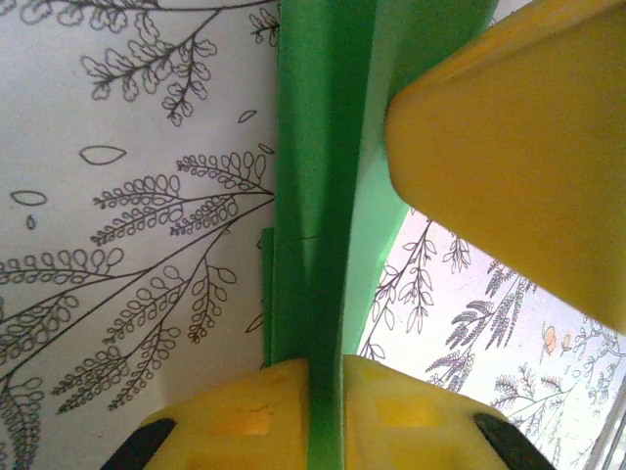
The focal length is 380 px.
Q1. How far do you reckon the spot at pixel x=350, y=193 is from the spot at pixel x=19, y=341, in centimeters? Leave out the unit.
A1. 6.8

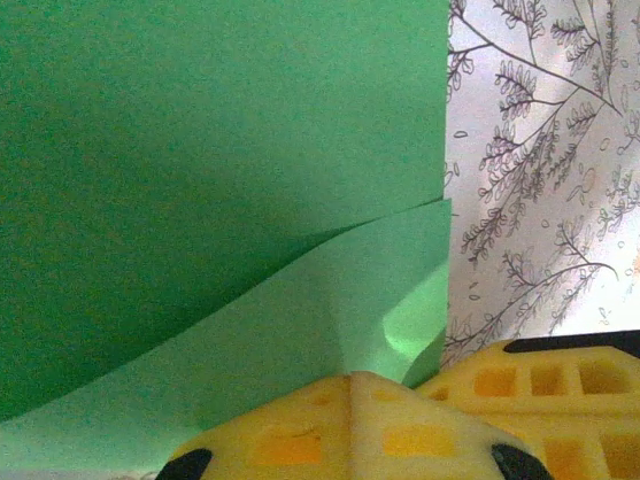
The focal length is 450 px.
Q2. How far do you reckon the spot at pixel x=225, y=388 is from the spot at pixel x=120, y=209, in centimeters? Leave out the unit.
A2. 3.6

